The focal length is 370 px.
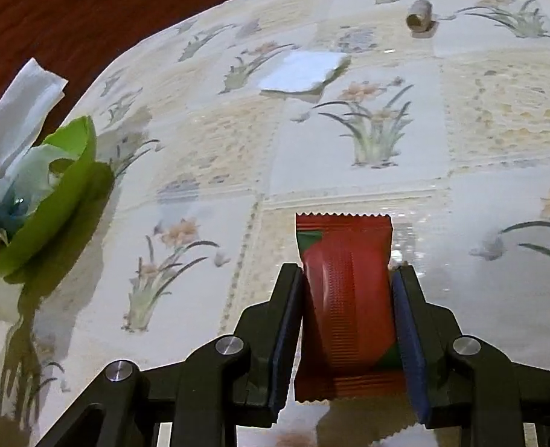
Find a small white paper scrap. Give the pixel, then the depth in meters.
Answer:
(301, 69), 0.263 meters

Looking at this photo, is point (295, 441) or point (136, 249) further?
point (136, 249)

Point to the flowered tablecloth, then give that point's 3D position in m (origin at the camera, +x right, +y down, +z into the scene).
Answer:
(524,107), at (0.131, -0.060, 0.158)

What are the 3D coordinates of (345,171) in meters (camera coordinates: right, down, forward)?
(0.037, -0.027, 0.193)

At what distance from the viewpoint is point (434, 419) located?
2.49 inches

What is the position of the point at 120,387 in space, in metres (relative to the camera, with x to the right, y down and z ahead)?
(-0.034, 0.035, 0.068)

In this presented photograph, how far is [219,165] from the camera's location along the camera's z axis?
24.8cm

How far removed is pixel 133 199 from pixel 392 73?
211 mm

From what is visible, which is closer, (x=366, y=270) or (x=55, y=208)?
(x=366, y=270)

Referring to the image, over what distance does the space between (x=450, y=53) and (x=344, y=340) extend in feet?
0.67

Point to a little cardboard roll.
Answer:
(419, 14)

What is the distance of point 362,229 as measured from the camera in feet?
0.44

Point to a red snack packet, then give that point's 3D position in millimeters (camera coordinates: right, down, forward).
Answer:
(346,288), at (22, 21, 114)

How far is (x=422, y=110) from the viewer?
191 mm

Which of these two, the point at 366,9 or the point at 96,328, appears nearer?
the point at 96,328

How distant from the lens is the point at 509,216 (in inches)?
5.31

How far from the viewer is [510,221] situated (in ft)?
0.44

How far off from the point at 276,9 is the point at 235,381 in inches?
16.14

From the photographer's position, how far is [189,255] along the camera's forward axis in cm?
21.3

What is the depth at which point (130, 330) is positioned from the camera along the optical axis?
7.96 inches

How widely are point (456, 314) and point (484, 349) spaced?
0.06 m
